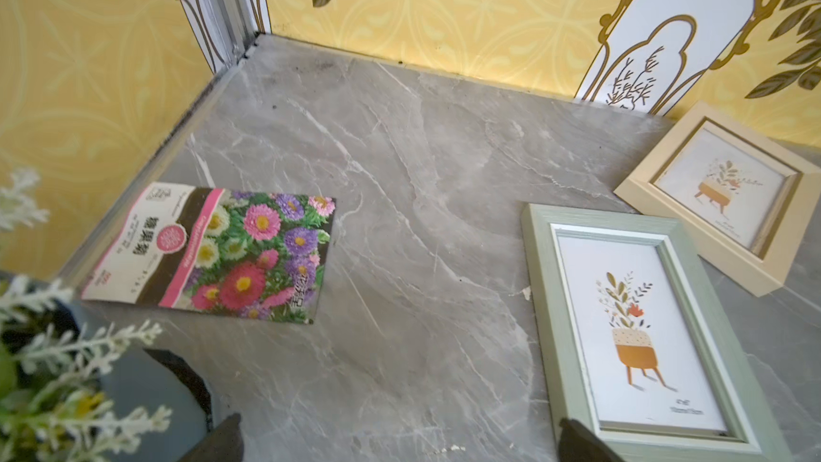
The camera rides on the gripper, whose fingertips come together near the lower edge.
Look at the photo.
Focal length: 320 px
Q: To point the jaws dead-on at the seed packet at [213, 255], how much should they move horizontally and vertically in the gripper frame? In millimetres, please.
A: left: 147 millimetres, then down: 28 millimetres
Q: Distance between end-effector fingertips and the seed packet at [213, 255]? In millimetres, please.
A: 227 millimetres
